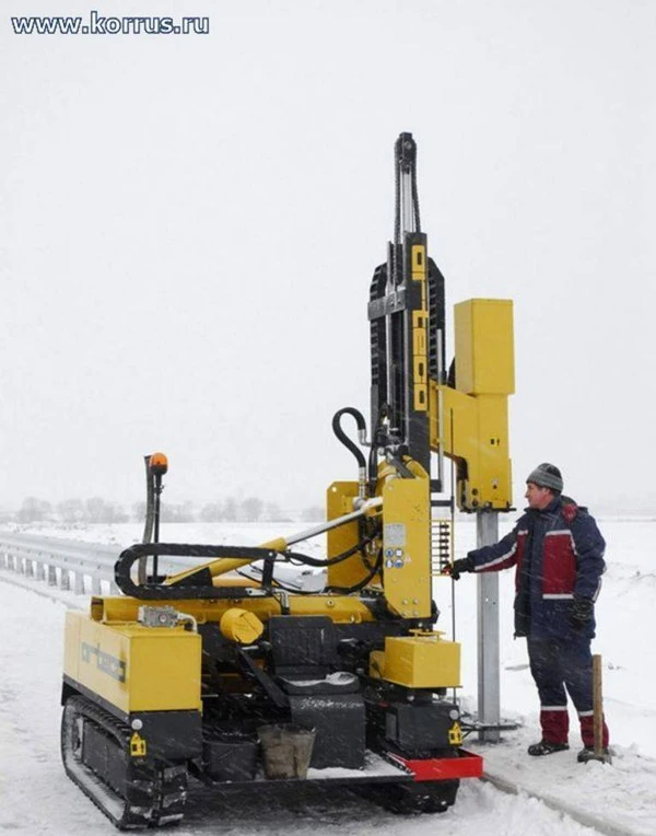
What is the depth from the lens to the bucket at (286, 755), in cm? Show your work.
Edges: (257, 736), (315, 736)
Physical size across the line of sight ≈ 26.3 cm
Apparent size = 315 − 257 = 58 px
Focal length ≈ 1260 px
Distance from the camera = focal length × physical size ÷ apparent size = 1260 × 26.3 ÷ 58 = 571.3 cm
